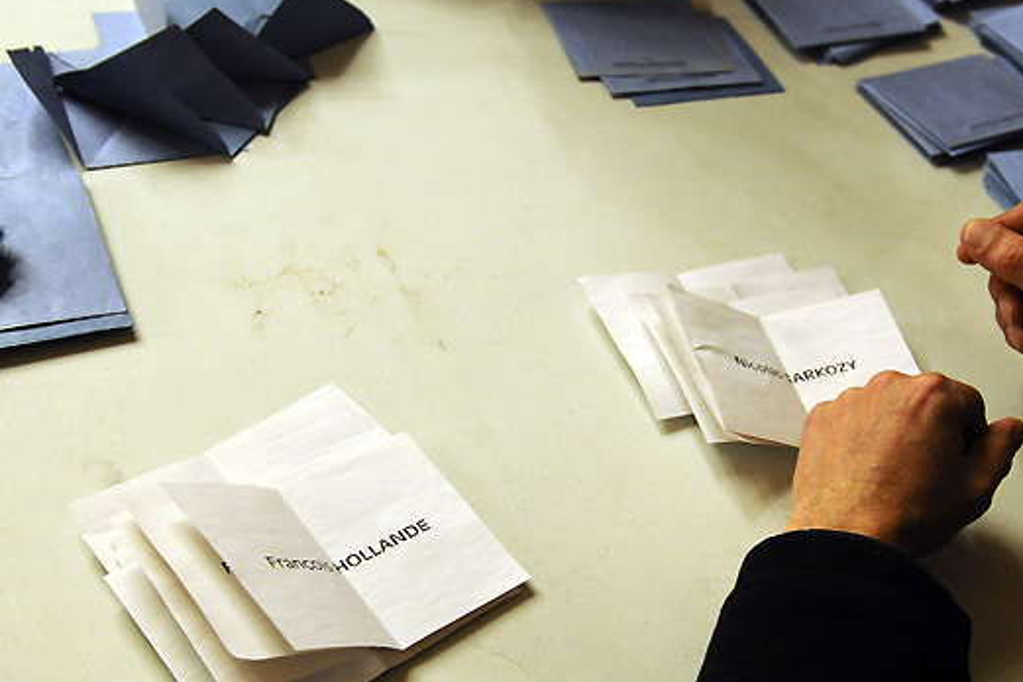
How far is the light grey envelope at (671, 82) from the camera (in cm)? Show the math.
Opposite edges: (601, 82), (754, 68)
True size ≈ 20.1 cm
Apparent size = √((754 − 601)² + (82 − 68)²) = 154 px
Focal length ≈ 880 px
Distance from the camera = focal length × true size ÷ apparent size = 880 × 20.1 ÷ 154 = 114.9 cm
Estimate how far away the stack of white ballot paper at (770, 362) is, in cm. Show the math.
Opposite edges: (579, 279), (919, 371)
True size ≈ 32.3 cm
Apparent size = √((919 − 579)² + (371 − 279)²) = 352 px
Distance from the camera = focal length × true size ÷ apparent size = 880 × 32.3 ÷ 352 = 80.7 cm
